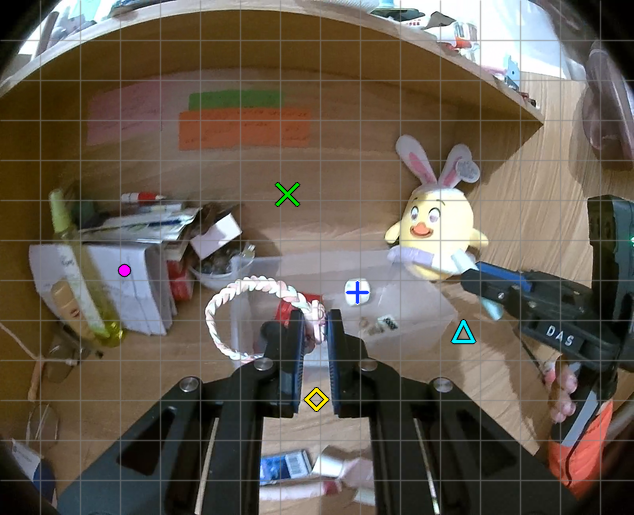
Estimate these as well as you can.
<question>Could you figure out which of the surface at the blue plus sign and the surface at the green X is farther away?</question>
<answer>Ranking the surface at the blue plus sign and the surface at the green X by depth, the farther comes out as the surface at the green X.</answer>
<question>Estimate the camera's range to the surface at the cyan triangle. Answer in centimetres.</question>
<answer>Along the camera's viewing axis, the surface at the cyan triangle is 33 centimetres out.</answer>
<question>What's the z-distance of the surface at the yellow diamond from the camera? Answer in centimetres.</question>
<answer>In camera coordinates, the surface at the yellow diamond has a depth of 24 centimetres.</answer>
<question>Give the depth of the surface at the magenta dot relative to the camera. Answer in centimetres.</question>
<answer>The range from the camera to the surface at the magenta dot is 22 centimetres.</answer>
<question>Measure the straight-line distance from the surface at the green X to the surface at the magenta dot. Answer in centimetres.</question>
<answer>From the surface at the green X to the surface at the magenta dot it is 28 centimetres.</answer>
